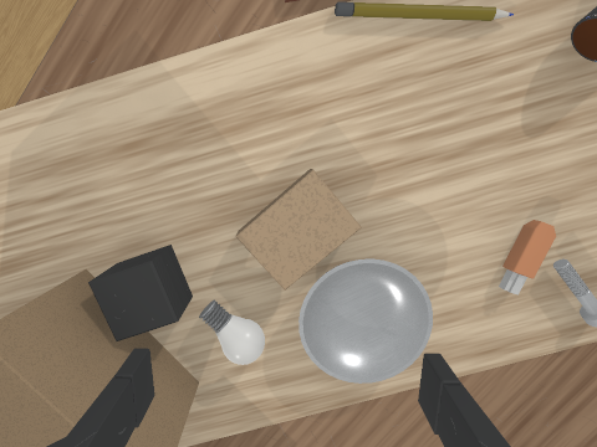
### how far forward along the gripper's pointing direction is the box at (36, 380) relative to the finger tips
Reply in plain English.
Roughly 2.1 cm.

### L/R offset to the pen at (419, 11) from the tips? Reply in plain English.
Maybe 8.4 cm right.

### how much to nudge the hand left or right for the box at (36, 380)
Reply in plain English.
12.3 cm left to line up with the box at (36, 380).

